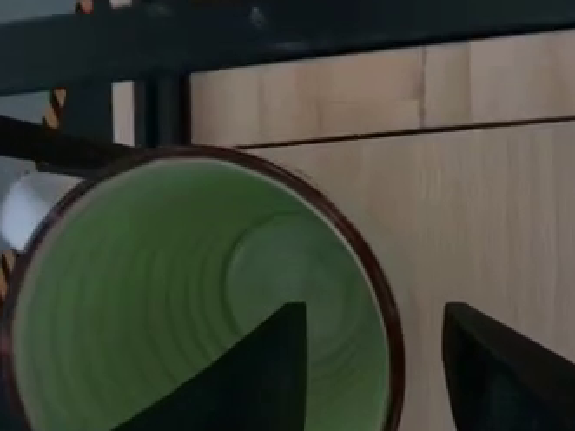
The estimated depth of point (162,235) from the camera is 0.160 metres.
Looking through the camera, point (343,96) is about 0.252 metres away.
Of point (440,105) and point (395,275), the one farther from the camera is point (440,105).
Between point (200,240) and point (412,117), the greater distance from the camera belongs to point (412,117).
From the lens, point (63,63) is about 0.084 metres away.
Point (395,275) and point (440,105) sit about 0.084 metres from each other.
